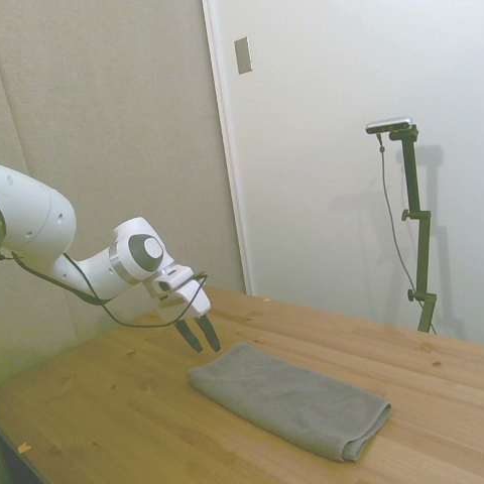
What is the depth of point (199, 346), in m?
0.976
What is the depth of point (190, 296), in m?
0.840
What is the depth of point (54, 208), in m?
0.582
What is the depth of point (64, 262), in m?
0.732
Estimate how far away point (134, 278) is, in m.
0.790
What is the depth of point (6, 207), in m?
0.519
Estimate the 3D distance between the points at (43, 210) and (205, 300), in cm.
38.5
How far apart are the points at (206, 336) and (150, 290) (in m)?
0.159
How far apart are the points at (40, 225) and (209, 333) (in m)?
0.443
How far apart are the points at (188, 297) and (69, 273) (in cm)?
23.2
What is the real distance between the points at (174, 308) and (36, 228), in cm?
40.6
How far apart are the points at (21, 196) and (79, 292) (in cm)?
29.4
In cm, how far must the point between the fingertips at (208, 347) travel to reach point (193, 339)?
4.9
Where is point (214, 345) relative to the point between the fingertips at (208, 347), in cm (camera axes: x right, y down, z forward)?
2.0, -1.6, -4.3
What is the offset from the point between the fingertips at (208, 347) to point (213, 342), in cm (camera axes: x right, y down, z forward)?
1.7, -2.3, -4.4
